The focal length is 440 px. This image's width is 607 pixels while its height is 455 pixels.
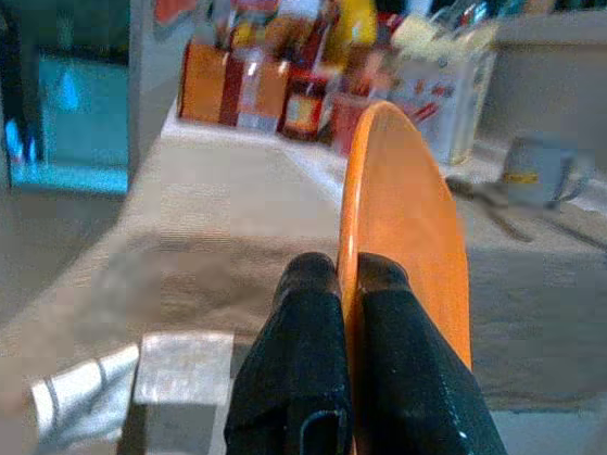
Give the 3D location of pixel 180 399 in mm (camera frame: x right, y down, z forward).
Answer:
(-92, 128, 325)

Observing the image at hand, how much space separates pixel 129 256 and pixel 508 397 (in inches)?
16.38

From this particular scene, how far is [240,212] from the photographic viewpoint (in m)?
0.347

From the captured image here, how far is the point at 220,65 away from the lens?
26.36 inches

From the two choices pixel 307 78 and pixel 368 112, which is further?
pixel 307 78

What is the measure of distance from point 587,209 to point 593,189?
0.121ft

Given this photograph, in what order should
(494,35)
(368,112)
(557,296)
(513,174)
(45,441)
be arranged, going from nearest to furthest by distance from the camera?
(368,112), (45,441), (557,296), (513,174), (494,35)

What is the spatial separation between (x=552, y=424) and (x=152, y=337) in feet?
1.550

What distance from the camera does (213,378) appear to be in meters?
0.334

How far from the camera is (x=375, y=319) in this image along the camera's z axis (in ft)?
0.234

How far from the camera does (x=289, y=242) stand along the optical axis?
0.320 meters

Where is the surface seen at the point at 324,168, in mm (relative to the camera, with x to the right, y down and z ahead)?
(25, -71, 543)

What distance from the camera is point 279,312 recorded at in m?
0.073

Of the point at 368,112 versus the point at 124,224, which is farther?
the point at 124,224

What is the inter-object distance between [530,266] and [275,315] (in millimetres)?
380

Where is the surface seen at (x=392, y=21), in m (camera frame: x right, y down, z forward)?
(0.150, -0.348, 0.748)

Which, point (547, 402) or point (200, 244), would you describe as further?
point (547, 402)

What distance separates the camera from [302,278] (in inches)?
3.22

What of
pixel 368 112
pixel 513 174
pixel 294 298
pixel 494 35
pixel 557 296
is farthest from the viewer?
pixel 494 35

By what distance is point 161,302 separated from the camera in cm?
31.2

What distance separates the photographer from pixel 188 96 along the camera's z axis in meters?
0.683

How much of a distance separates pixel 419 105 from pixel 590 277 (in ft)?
1.291

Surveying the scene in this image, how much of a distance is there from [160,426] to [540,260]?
14.63 inches
